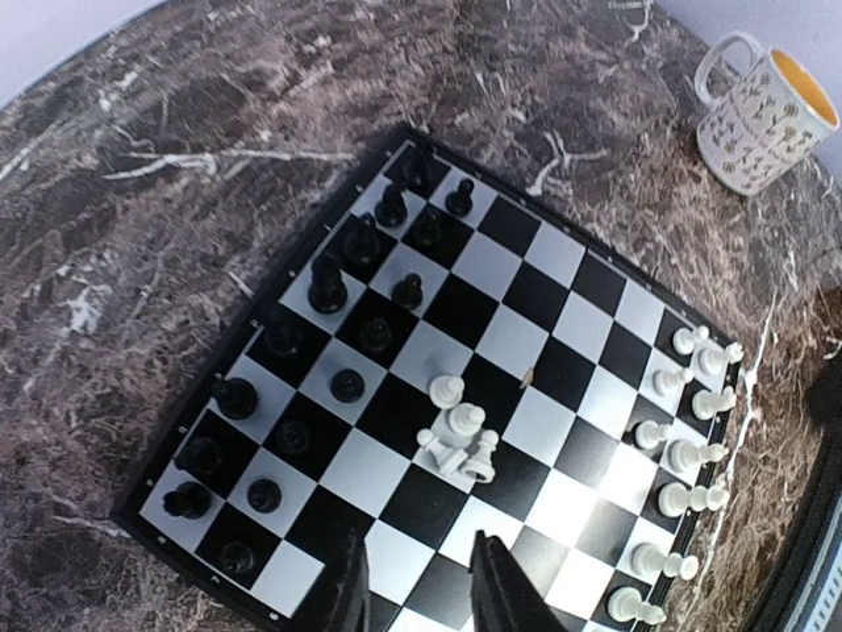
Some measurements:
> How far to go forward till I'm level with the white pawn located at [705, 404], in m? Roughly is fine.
Approx. 0.12 m.
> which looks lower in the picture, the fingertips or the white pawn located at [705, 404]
The fingertips.
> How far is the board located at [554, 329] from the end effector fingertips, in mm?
Approx. 171 mm.
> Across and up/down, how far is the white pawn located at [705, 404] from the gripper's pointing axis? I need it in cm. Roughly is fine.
17 cm right, 5 cm down.
